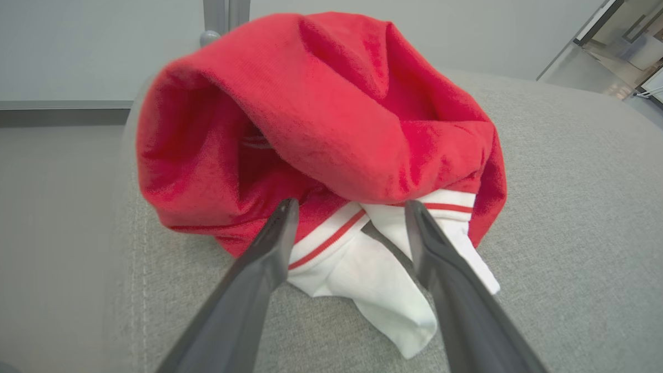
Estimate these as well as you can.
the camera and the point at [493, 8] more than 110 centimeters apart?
no
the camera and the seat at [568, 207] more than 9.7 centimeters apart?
yes
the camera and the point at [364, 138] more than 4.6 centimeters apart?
yes
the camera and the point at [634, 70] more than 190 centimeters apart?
yes
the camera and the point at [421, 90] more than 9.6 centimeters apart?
yes
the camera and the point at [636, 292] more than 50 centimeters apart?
no
